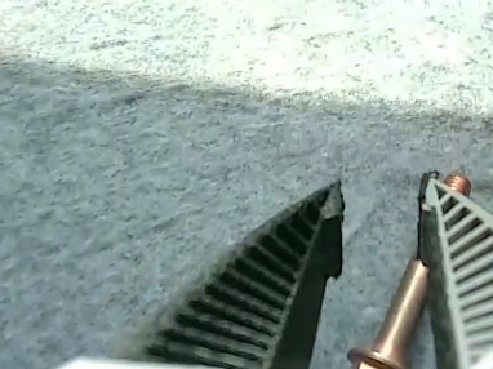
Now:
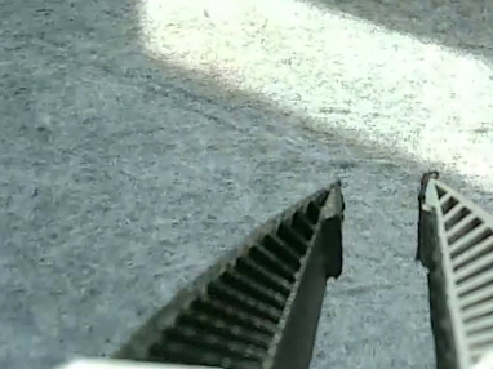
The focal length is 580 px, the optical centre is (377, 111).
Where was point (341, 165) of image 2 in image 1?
[125, 101]
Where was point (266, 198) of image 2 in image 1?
[44, 157]
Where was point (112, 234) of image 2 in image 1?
out of view
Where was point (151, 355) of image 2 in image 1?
on the gripper
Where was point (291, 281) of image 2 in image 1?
on the gripper
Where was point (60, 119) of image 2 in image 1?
out of view
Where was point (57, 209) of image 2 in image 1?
out of view
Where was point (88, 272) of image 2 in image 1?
out of view
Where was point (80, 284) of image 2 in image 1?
out of view
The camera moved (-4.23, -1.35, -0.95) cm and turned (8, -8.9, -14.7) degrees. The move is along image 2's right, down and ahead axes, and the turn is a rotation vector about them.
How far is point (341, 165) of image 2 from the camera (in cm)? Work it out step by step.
Match in image 1: (125, 101)
Lens distortion: small
Corrected for the turn = (125, 101) rotated by (-8, 8.9, 14.7) degrees = (225, 131)
Disparity in x = 225 - 341 = -116 px
Pixels from centre = 225 - 377 = -152 px
Depth = (focal length * move right - pixels from centre * move ahead) / disparity = (580 * (-4.23) - (-152) * (-0.95)) / (-116) = (-2453.4 - 144.4) / (-116) = -2597.8 / (-116) = 22.4 cm
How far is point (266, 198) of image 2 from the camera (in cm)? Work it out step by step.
Match in image 1: (44, 157)
Lens distortion: small
Corrected for the turn = (44, 157) rotated by (-8, 8.9, 14.7) degrees = (141, 162)
Disparity in x = 141 - 266 = -125 px
Pixels from centre = 141 - 377 = -236 px
Depth = (focal length * move right - pixels from centre * move ahead) / disparity = (580 * (-4.23) - (-236) * (-0.95)) / (-125) = (-2453.4 - 224.2) / (-125) = -2677.6 / (-125) = 21.4 cm
